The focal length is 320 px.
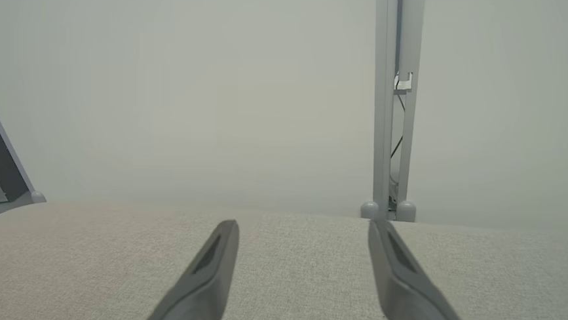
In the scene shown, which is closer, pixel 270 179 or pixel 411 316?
pixel 411 316

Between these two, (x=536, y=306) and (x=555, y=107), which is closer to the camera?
(x=536, y=306)

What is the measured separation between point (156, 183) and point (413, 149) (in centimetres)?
62.1

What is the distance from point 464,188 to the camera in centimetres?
63.1

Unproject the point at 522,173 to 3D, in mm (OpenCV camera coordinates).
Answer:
(447, 24, 582)

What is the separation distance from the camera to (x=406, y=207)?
26.91 inches

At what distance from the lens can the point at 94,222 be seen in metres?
0.481

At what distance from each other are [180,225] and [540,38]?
616mm

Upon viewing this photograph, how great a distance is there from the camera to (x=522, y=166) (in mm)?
579

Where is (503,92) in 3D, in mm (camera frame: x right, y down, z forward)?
(375, -117, 549)

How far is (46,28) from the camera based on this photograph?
0.748 metres

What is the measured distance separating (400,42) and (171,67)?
0.452 metres

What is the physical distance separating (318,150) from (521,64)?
1.245ft

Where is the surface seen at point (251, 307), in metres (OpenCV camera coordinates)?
(-0.029, 0.130, 0.273)

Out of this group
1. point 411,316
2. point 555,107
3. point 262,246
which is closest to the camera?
point 411,316

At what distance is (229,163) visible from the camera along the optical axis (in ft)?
2.485

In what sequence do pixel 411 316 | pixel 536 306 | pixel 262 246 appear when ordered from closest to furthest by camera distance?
pixel 411 316 < pixel 536 306 < pixel 262 246

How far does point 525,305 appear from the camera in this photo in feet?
0.803

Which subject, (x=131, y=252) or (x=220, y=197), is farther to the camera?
(x=220, y=197)

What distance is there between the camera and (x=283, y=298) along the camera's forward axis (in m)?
0.280

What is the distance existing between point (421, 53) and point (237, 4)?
13.30 inches

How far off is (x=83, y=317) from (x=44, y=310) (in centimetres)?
4.8

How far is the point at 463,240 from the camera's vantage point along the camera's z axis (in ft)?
1.133
